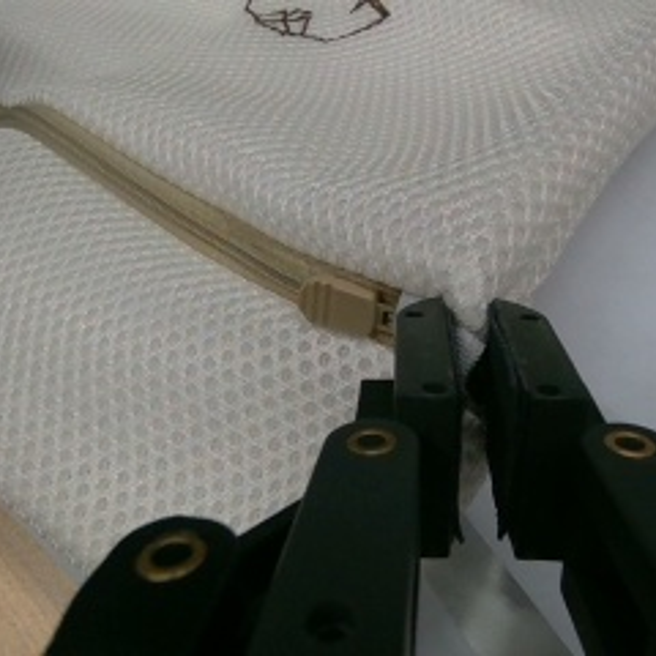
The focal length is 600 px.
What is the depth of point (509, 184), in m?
0.123
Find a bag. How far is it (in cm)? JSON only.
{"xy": [373, 146], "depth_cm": 15.7}
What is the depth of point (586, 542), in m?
0.071
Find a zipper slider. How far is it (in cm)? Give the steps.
Position in the image: (345, 307)
Opposite edges: (342, 332), (355, 282)
Apparent size = √((355 - 342)² + (332 - 282)²) = 52 px
Actual size ≈ 1.0 cm
Depth = focal length × actual size / apparent size = 600 × 1.0 / 52 = 11.5 cm
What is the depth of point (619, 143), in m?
0.151
